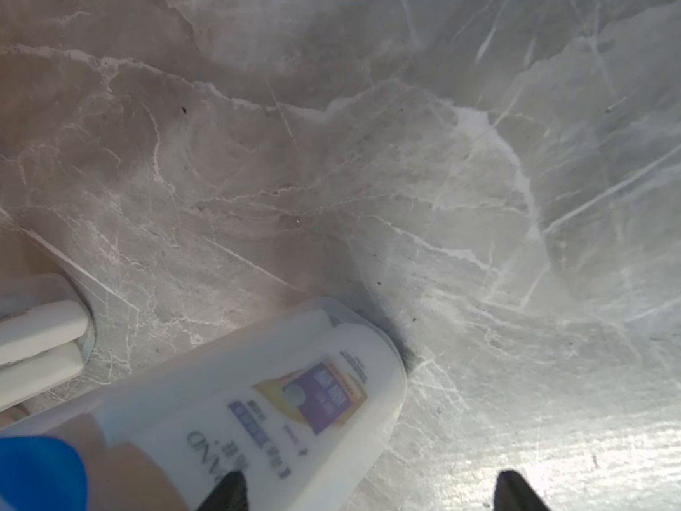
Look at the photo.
[request] Estimate the true distance between the point at 393,139 and the cup at 275,407. In centimetres, please. A rough figure will do.
[reply] 11 centimetres
[request] Depth reading at the cup at 275,407? In centimetres, please. A rough figure will do.
[reply] 13 centimetres
[request] Q: distance between the point at 526,161 and the point at 84,141? In centimetres, please. A rough figure will do.
[reply] 27 centimetres
[request] What is the distance between the camera and the point at 526,161? In centimetres, please. A rough figure will do.
[reply] 15 centimetres
